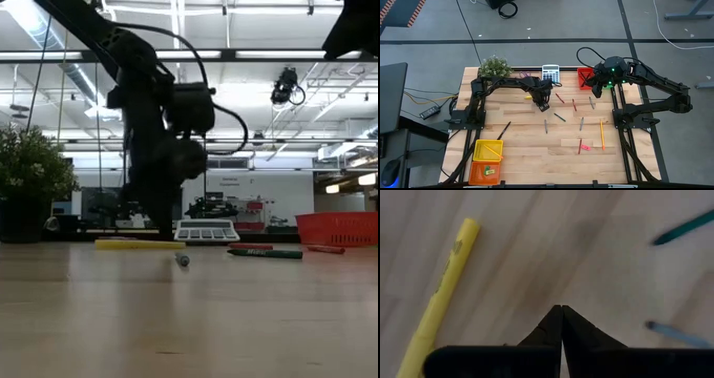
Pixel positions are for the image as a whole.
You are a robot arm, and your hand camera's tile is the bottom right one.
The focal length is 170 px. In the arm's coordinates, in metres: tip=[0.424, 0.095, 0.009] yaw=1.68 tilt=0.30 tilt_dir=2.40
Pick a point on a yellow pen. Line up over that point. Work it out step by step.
Yellow pen: at (438, 294)
Where the gripper would land: (557, 308)
Offset right in the picture ≈ -0.074 m
Offset up in the picture ≈ 0.015 m
Picture right, in the arm's axes = (cos(yaw), sin(yaw)) = (cos(1.68), sin(1.68)) = (-0.109, 0.994)
Picture up, in the arm's axes = (-sin(yaw), cos(yaw)) = (-0.994, -0.109)
Move = offset right · picture right + offset up · picture up = -0.074 · (-0.109, 0.994) + 0.015 · (-0.994, -0.109) = (-0.007, -0.075) m
Goal = tip + move = (0.424, 0.095) + (-0.007, -0.075) = (0.417, 0.020) m
Distance to move = √((-0.007)² + (-0.075)²) = 0.075 m
Already lined up (within 0.02 m)? 0.075 ≥ 0.02, so no
